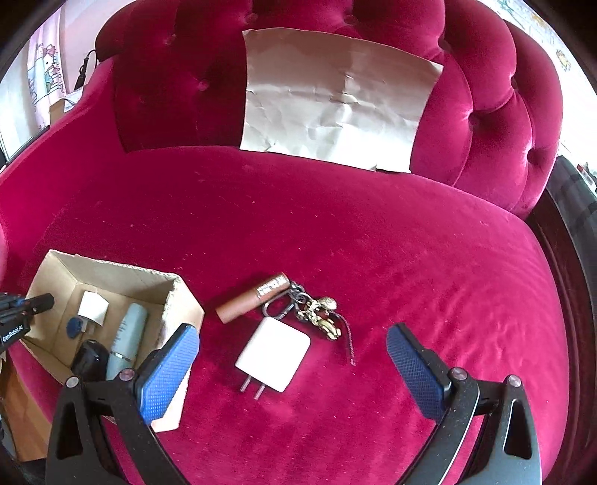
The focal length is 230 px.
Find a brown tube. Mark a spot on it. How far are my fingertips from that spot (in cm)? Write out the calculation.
Where the fingertips would meet: at (296, 321), depth ≈ 12.9 cm
Brown tube: at (254, 302), depth ≈ 20.3 cm
Forward = object depth - fingertip depth = 20.3 - 12.9 = 7.4 cm
Right of the fingertips ≈ -3.8 cm
Down from the fingertips ≈ 0.4 cm
Distance = √(forward² + right² + down²) = √(7.4² + (-3.8)² + 0.4²) = 8.3 cm
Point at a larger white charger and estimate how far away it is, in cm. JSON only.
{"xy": [274, 354], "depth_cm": 16.6}
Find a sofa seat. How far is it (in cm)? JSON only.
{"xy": [373, 231], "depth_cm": 26.7}
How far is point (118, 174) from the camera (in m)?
0.36
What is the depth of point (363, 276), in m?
0.23
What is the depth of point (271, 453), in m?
0.14
